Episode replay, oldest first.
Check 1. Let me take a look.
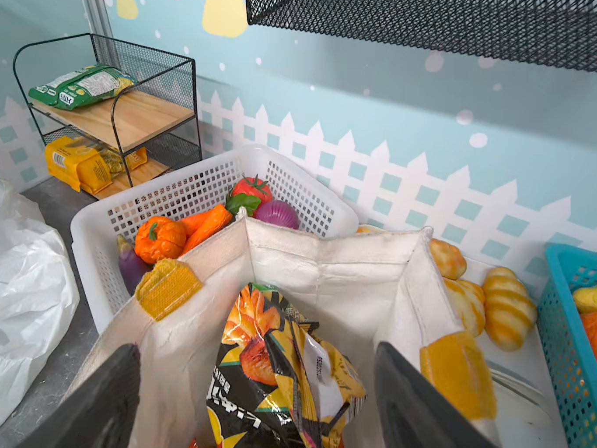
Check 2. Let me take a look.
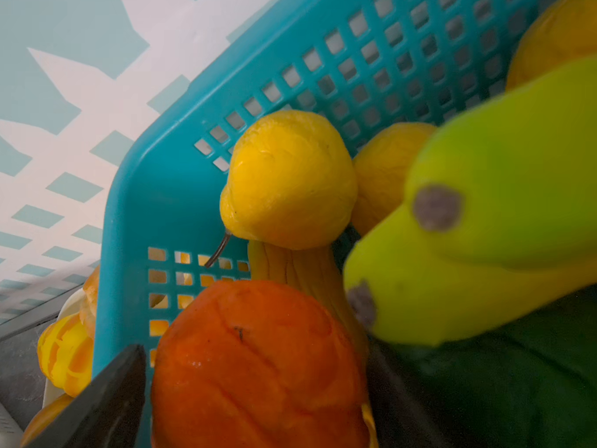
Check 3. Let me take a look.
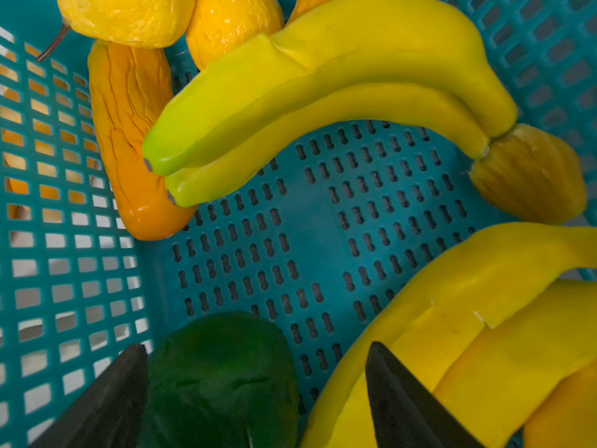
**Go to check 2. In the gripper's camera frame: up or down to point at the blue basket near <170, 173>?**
In the camera picture, the jaws need to travel toward the blue basket near <170, 173> by going up.

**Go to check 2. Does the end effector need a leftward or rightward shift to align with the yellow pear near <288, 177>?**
To center on the yellow pear near <288, 177>, the arm must translate right.

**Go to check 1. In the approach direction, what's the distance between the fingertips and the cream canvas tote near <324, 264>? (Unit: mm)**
Moving straight along its axis, the tool tip reaches the level of the cream canvas tote near <324, 264> after 123 mm.

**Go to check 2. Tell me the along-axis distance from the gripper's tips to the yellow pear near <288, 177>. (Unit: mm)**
The remaining forward travel before the fingers are even with the yellow pear near <288, 177> is 37 mm.

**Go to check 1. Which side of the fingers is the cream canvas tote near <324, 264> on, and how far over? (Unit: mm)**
The side-to-side move that centers the gripper on the cream canvas tote near <324, 264> is 57 mm to the right.

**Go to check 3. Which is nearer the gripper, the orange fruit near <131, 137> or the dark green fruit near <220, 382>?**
Of the two candidates, the dark green fruit near <220, 382> and the orange fruit near <131, 137>, the one nearest the TCP is the dark green fruit.

